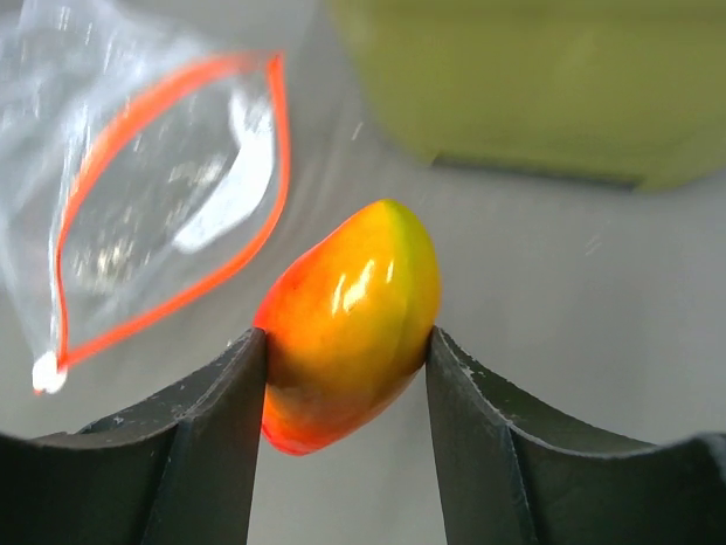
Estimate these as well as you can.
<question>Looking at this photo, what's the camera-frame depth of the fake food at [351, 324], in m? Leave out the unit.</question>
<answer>0.123</answer>
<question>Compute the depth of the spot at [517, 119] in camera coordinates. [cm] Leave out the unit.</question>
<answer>23.7</answer>
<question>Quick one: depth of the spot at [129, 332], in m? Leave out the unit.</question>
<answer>0.332</answer>
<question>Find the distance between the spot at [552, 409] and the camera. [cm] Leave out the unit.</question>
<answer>8.5</answer>
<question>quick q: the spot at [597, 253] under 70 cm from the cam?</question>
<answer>yes</answer>
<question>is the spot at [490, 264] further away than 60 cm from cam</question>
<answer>no</answer>
